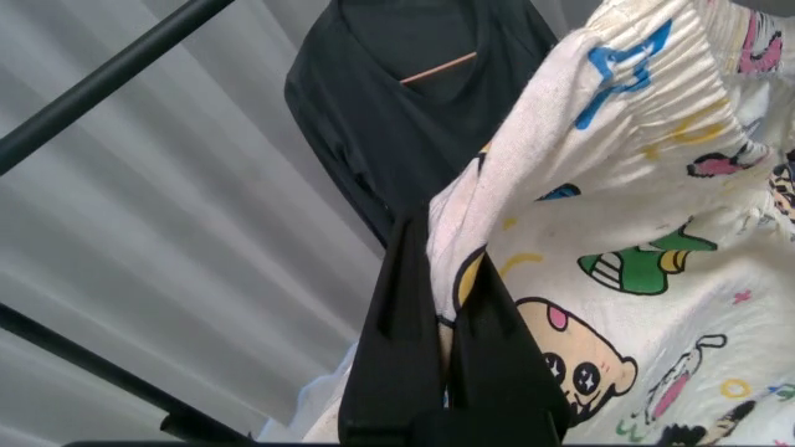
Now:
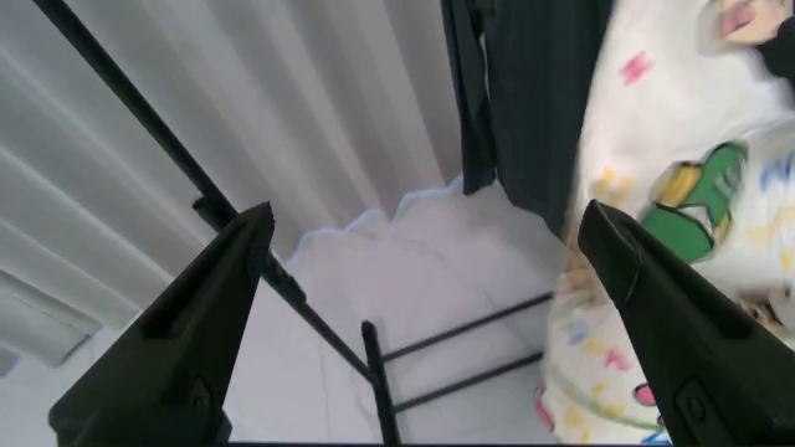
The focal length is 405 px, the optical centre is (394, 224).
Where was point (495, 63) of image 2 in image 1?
[391, 206]
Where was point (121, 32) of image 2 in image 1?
[81, 277]
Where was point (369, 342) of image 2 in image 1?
out of view
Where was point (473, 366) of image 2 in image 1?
out of view
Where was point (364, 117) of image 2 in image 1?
[318, 266]
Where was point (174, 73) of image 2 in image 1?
[136, 292]
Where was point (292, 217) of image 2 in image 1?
[284, 380]
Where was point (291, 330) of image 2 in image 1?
out of view
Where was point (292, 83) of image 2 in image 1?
[244, 262]
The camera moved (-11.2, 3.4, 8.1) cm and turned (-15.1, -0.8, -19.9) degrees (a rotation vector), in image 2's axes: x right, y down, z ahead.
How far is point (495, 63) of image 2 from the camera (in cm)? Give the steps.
Same point in image 1: (391, 206)
Lens distortion: small
Without the rotation = (391, 206) rotated by (15.1, 0.8, 19.9) degrees = (422, 98)
Shift in x = 422 - 495 = -73 px
Pixels from centre = 422 - 394 = 28 px
Depth = (focal length * move right - pixels from centre * move ahead) / shift = (405 * (-11.2) - 28 * 8.1) / (-73) = (-4536 - 226.8) / (-73) = -4762.8 / (-73) = 65.2 cm
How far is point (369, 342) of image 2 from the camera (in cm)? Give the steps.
Same point in image 1: out of view, so can't triangulate
Estimated depth ~ 114.7 cm
